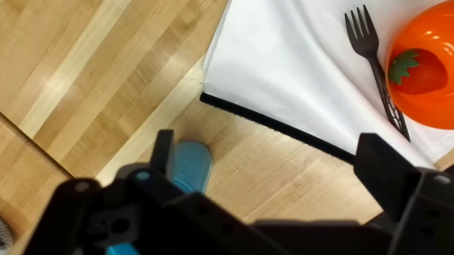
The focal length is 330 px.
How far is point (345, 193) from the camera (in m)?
0.401
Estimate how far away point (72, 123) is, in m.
0.450
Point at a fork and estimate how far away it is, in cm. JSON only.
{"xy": [363, 39], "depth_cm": 34.5}
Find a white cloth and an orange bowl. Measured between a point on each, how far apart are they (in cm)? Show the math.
White cloth: at (285, 68), depth ≈ 36.8 cm
Orange bowl: at (452, 30), depth ≈ 32.4 cm
Difference across the image ≈ 15.5 cm
Depth difference = 36.8 - 32.4 = 4.4 cm
Straight-line distance = sqrt(difference across the image^2 + depth difference^2) = sqrt(15.5^2 + 4.4^2) = 16.1 cm
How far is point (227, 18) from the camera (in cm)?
36.5
